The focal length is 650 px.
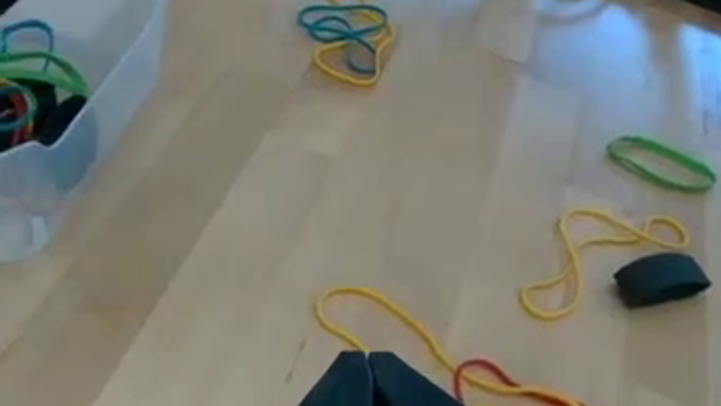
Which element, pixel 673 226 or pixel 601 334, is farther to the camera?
pixel 673 226

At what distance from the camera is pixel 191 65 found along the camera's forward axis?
43.2 cm

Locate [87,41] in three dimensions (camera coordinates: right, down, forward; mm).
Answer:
(-180, -106, 421)

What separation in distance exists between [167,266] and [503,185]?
21.7cm

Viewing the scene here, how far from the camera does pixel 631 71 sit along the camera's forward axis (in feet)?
1.811

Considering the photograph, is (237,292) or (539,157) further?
(539,157)

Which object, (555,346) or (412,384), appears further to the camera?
(555,346)

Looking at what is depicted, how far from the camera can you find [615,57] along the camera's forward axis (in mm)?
561

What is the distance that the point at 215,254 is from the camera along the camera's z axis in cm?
33.6

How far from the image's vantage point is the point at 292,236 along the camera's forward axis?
0.356 metres

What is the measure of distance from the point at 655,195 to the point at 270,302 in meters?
0.278

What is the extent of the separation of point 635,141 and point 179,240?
1.085ft

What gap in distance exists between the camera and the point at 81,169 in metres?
0.327

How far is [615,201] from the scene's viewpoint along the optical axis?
1.446 ft

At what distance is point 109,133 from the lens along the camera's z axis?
35.3 cm

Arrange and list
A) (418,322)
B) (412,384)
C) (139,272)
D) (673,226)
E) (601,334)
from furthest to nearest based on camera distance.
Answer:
(673,226) → (601,334) → (418,322) → (139,272) → (412,384)

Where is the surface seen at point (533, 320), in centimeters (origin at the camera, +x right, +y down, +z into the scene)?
(9.2, 6.4, 35.9)

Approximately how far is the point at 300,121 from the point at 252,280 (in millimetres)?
129

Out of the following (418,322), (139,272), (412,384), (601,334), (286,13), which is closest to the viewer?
(412,384)

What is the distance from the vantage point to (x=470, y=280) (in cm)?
36.8

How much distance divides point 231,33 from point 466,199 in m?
0.202

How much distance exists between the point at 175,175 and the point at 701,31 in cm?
49.5

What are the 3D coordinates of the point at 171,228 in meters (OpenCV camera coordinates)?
(-0.101, 0.013, 0.340)
